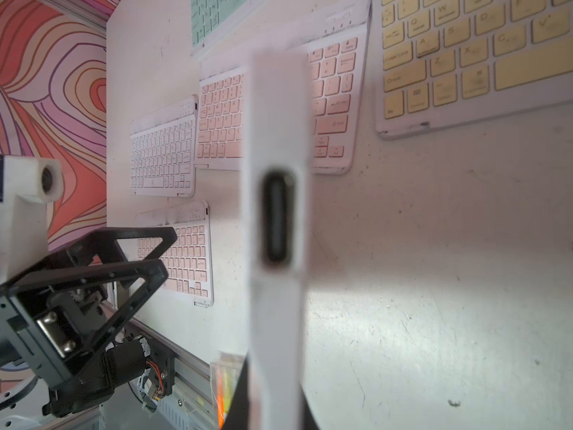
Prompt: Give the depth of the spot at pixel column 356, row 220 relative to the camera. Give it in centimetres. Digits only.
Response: 22.8

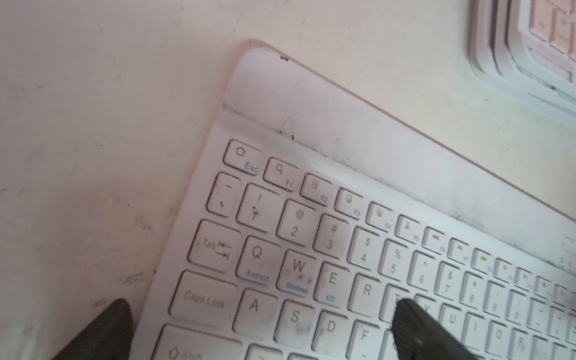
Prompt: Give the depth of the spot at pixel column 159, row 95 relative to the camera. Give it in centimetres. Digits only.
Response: 9.8

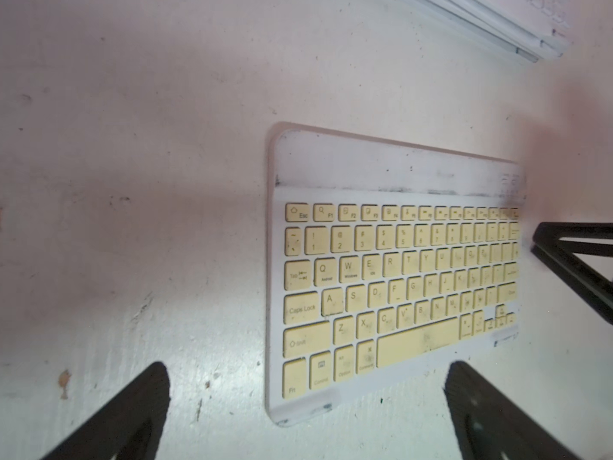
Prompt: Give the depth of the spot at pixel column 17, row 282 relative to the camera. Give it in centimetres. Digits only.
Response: 10.5

